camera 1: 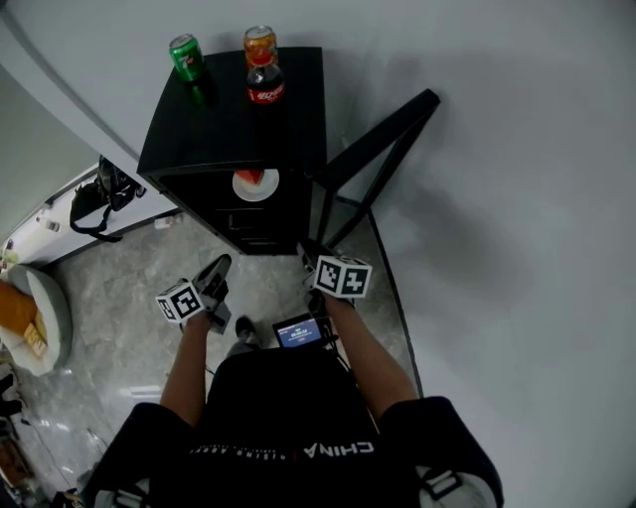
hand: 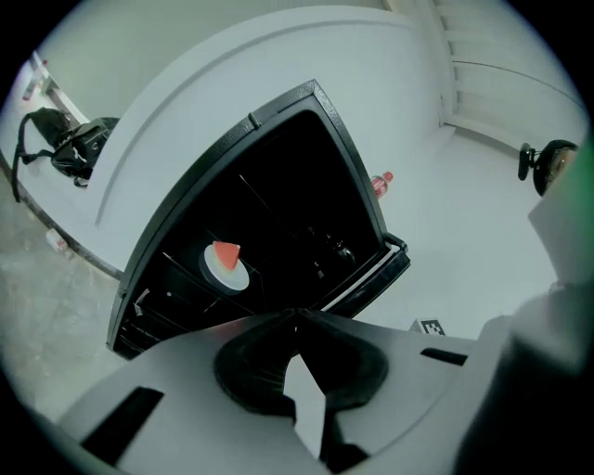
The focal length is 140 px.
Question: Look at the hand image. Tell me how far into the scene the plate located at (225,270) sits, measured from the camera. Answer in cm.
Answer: 34.0

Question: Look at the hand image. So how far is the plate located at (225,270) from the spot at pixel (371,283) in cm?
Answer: 36.3

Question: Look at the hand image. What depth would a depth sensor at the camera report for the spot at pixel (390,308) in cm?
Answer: 53.0

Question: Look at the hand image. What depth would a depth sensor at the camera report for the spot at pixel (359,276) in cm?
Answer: 31.2

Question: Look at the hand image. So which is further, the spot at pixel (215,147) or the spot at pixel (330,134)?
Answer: spot at pixel (330,134)

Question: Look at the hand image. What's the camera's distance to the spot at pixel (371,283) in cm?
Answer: 29.0

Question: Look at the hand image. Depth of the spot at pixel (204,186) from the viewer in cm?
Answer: 16.4

